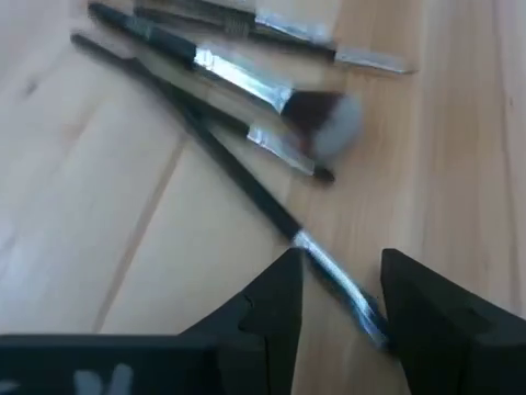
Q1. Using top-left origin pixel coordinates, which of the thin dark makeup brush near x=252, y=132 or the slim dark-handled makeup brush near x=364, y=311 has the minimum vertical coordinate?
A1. The thin dark makeup brush

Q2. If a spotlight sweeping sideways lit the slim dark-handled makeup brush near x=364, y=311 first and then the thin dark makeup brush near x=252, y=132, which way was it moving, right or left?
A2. Left

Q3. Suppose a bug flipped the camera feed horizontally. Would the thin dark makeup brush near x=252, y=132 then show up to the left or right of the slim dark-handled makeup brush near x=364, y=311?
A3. Right

